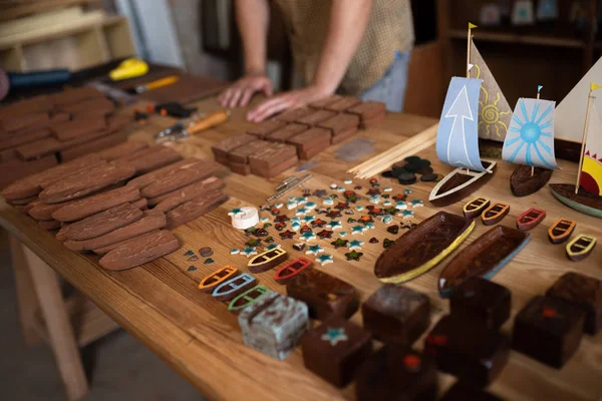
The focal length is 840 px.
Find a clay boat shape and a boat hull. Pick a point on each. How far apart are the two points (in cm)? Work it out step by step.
Clay boat shape: at (422, 248), depth ≈ 111.2 cm
Boat hull: at (483, 258), depth ≈ 107.2 cm
Offset in the image plane ≈ 7.2 cm
Depth offset = 111.2 − 107.2 = 4.0 cm
Straight-line distance = √(offset in the image plane² + depth offset²) = √(7.2² + 4.0²) = 8.2 cm
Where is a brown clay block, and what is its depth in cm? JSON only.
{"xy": [119, 234], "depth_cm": 119.8}
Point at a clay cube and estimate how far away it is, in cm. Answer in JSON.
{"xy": [468, 350], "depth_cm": 90.5}
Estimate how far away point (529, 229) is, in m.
1.12
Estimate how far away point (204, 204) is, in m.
1.29
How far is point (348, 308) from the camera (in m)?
1.01
